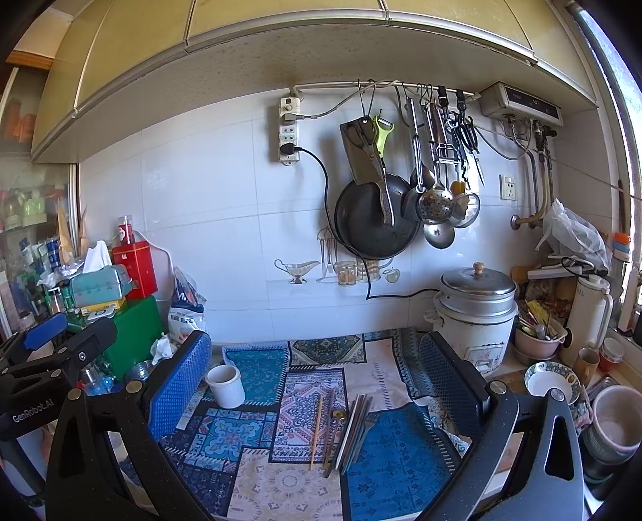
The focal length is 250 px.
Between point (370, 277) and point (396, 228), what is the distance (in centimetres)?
17.7

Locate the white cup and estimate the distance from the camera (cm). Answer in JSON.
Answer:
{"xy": [225, 385], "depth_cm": 52.6}

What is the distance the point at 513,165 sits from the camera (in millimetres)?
607

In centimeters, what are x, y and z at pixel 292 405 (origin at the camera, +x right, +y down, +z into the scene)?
(-5.5, 36.3, 56.6)

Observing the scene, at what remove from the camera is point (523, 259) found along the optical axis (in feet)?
2.24

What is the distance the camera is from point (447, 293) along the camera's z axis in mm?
573

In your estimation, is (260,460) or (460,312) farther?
(460,312)

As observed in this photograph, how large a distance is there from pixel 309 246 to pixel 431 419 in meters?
0.57

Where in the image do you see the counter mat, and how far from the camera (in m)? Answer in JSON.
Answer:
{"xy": [257, 429], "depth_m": 0.481}

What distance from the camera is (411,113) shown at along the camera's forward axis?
52.2 centimetres

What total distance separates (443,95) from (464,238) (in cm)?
44.7

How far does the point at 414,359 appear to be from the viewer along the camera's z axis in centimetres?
67.7

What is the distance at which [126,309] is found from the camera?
1.968ft

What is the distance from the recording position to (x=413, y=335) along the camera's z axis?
2.389 ft

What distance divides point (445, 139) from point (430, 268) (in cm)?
39.1

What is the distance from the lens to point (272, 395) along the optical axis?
1.975ft

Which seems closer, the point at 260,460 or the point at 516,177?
the point at 260,460

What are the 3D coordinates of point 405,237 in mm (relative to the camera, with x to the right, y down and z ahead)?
(250, -75, 642)

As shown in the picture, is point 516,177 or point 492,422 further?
point 516,177
